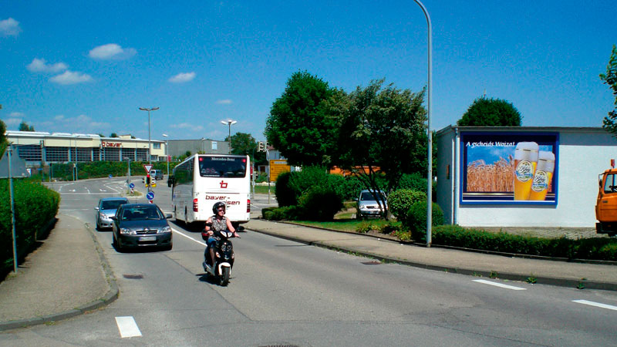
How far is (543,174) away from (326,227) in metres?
9.52

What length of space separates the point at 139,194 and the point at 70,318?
179 ft

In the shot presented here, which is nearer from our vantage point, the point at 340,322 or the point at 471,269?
the point at 340,322

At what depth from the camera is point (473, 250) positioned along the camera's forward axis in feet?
44.7

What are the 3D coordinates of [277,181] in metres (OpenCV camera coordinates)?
(-2.08, 0.54, 31.06)

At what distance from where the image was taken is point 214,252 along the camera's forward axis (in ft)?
32.3

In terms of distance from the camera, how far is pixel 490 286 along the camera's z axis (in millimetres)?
9445

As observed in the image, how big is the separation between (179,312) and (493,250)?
9268 millimetres

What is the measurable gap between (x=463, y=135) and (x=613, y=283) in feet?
34.7

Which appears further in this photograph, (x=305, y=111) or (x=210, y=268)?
(x=305, y=111)

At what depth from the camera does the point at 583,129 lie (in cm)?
1880

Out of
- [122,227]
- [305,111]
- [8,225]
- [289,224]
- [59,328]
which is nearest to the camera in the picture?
[59,328]

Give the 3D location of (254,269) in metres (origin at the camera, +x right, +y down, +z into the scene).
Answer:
(-1.38, 2.43, 11.83)

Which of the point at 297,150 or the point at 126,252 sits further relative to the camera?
the point at 297,150

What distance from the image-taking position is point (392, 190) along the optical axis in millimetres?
21672

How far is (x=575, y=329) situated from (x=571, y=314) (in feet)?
2.82

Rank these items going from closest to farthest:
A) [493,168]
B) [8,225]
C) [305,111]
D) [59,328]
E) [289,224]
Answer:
[59,328]
[8,225]
[493,168]
[289,224]
[305,111]

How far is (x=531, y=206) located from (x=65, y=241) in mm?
18101

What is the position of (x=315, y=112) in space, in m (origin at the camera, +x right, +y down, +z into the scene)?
(0.48, -4.04, 30.80)

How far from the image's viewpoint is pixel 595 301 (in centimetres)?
796

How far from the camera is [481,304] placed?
7867mm

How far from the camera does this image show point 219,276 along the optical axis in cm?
976

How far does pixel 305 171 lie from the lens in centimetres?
2830
